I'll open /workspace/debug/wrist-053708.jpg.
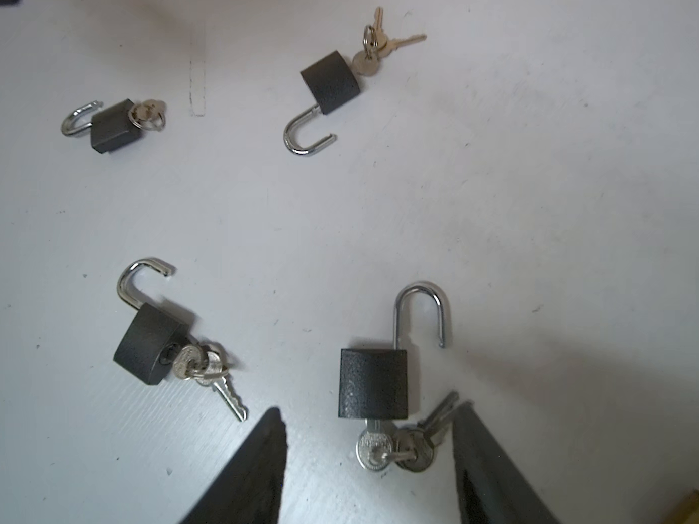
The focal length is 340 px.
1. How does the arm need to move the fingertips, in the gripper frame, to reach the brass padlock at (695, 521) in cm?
right: 11.8 centimeters; down: 5.5 centimeters; forward: 0.2 centimeters
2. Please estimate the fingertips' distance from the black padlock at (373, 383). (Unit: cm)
6.1 centimeters
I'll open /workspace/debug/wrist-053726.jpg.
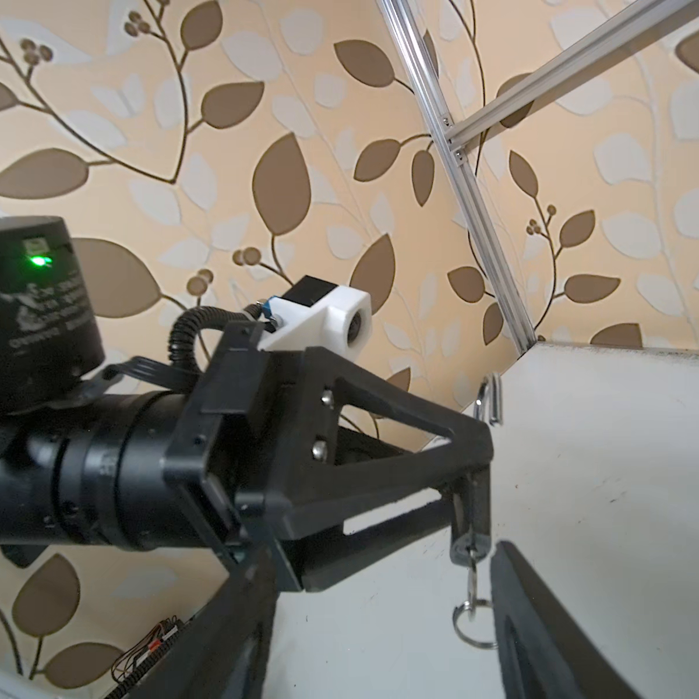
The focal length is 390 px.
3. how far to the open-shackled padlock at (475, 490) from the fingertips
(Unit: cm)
6.1 centimeters
